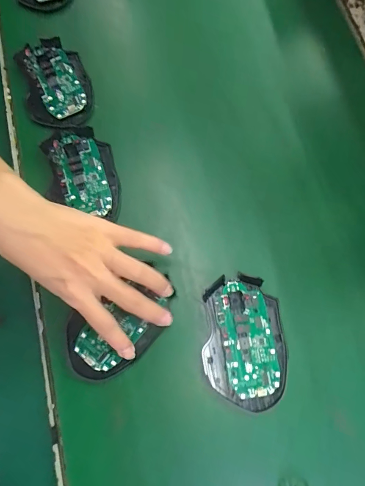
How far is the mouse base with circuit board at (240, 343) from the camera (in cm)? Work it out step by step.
Edges: (245, 274), (244, 409)
Actual size ≈ 12.1 cm
Size in pixels = √((245 − 244)² + (409 − 274)²) = 135 px
Focal length ≈ 330 px
Distance from the camera = focal length × actual size ÷ size in pixels = 330 × 12.1 ÷ 135 = 29.6 cm
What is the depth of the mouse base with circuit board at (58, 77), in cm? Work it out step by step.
Edges: (44, 38), (67, 128)
Actual size ≈ 10.9 cm
Size in pixels = √((67 − 44)² + (128 − 38)²) = 93 px
Distance from the camera = focal length × actual size ÷ size in pixels = 330 × 10.9 ÷ 93 = 38.7 cm
